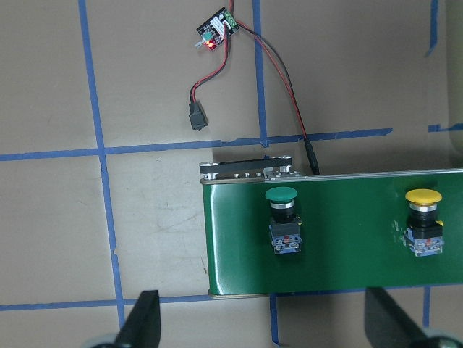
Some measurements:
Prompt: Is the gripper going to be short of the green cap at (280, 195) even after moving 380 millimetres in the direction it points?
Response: No.

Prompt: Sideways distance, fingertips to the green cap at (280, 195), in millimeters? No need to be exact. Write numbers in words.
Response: Forty-four millimetres right.

